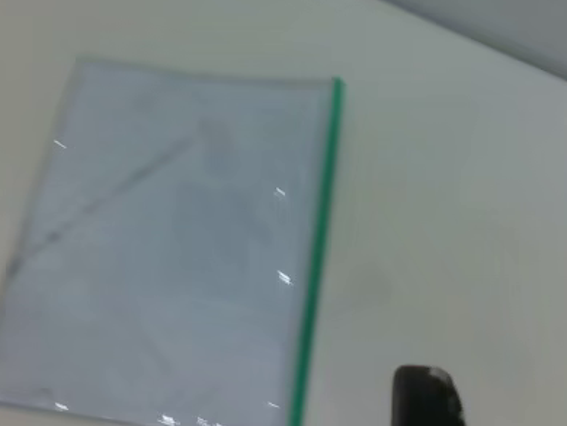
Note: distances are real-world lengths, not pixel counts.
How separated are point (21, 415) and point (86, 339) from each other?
6.8 cm

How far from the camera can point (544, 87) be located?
0.80m

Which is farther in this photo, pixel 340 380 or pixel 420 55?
pixel 420 55

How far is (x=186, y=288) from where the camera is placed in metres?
0.68

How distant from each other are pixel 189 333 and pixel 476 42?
15.14 inches

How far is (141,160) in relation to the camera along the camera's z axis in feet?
2.39

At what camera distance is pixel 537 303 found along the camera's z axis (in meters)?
0.69

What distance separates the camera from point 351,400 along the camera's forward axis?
64.2 centimetres

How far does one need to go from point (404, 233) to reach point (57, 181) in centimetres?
28.3

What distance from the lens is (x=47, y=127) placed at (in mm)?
738

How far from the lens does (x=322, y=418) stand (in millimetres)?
635

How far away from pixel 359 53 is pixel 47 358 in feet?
1.25

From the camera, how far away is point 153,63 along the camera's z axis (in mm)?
779

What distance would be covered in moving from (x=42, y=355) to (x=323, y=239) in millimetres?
230

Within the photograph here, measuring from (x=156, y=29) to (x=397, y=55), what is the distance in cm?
22.1

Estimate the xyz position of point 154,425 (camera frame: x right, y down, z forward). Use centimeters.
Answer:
(-9.0, 14.8, 62.3)

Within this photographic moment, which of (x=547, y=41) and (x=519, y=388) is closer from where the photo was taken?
(x=519, y=388)

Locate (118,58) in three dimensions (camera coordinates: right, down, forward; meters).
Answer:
(-0.146, -0.137, 0.779)

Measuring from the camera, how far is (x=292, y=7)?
0.82 m

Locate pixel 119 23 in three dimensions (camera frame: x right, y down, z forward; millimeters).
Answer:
(-148, -172, 798)

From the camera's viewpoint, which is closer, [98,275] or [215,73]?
[98,275]
